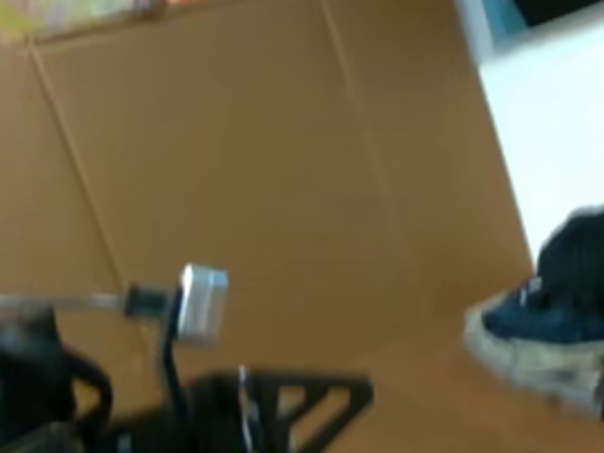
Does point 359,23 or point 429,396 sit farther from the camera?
Point 359,23
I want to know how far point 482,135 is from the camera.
114.8 cm
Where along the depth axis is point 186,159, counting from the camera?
105.0 cm
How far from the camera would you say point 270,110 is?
107.4 cm
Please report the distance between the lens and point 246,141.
106.7 cm
